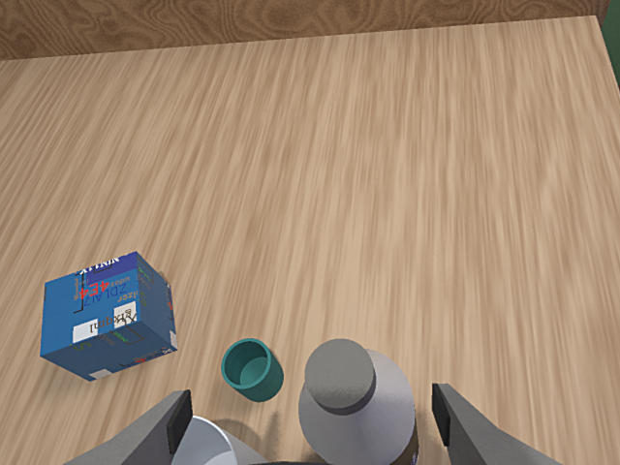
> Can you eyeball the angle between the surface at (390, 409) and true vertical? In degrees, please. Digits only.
26
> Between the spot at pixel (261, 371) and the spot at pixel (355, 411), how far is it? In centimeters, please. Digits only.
20.1
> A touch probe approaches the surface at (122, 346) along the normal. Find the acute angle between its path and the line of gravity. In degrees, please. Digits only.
90
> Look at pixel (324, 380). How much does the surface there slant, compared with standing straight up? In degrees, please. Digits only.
90
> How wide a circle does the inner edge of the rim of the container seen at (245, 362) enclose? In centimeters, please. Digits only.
3.4
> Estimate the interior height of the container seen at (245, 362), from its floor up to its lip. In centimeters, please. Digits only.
3.5
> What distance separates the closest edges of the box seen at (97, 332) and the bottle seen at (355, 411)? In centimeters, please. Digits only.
16.0
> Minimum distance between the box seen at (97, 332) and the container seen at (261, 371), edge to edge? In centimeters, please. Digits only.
6.5
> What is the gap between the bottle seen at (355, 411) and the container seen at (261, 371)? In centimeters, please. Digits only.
5.8
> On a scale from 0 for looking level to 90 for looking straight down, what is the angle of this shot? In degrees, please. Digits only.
54
